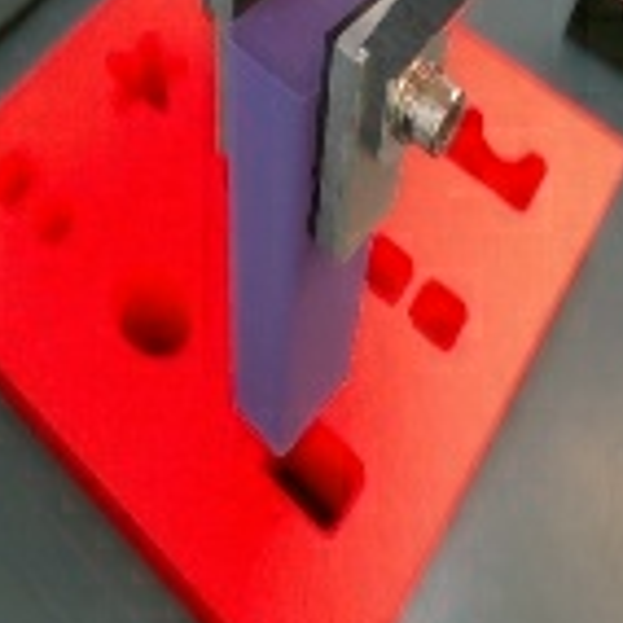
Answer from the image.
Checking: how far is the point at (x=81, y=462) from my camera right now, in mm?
243 mm

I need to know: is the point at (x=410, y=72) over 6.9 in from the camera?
No

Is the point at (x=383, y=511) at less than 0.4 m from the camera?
Yes

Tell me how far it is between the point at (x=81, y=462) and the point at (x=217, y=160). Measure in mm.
111 mm

